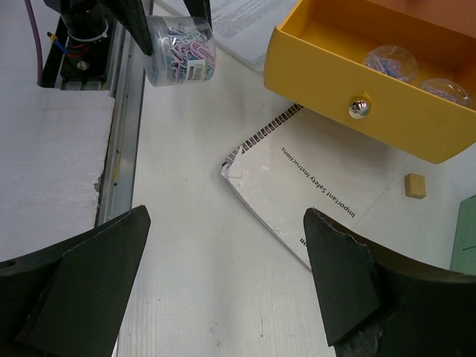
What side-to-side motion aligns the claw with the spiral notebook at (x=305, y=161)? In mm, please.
Right by 100 mm
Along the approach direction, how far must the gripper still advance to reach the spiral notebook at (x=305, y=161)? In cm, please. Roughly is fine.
Roughly 20 cm
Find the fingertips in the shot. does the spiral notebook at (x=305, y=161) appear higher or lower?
Higher
